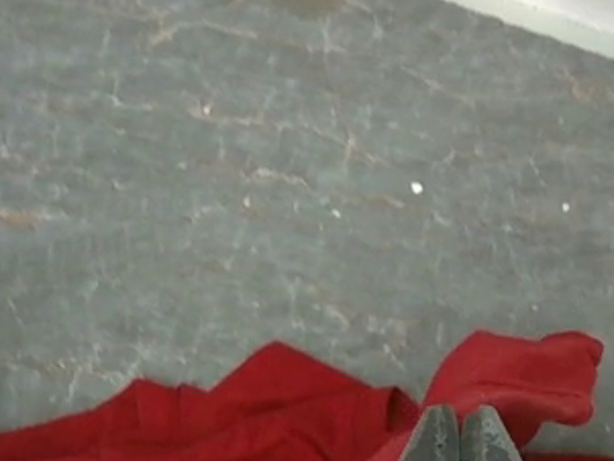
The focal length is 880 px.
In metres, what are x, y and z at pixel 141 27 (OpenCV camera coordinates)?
(-0.112, -0.142, 0.678)

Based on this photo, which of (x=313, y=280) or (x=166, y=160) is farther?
(x=166, y=160)

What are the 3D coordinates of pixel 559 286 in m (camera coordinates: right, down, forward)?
(0.158, 0.034, 0.534)

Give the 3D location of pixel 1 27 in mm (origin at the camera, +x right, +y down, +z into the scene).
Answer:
(-212, -142, 696)

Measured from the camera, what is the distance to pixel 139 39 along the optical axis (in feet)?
2.209

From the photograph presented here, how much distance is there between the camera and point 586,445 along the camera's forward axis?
0.486 m

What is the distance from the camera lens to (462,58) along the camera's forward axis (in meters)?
0.625

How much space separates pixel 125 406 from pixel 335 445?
126mm

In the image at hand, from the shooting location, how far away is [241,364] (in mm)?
532

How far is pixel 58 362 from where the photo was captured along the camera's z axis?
1.860 ft

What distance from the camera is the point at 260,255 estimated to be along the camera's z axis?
0.578 m

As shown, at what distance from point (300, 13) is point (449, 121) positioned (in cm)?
14.1

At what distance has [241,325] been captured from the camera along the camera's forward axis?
1.831 ft

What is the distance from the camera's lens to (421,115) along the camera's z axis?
60.8 centimetres

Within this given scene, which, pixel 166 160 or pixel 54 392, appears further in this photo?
pixel 166 160

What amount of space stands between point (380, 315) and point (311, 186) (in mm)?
103

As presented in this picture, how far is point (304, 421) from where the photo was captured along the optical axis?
50.6 centimetres

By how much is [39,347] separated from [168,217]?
11.3 centimetres

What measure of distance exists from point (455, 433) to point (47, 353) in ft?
1.582
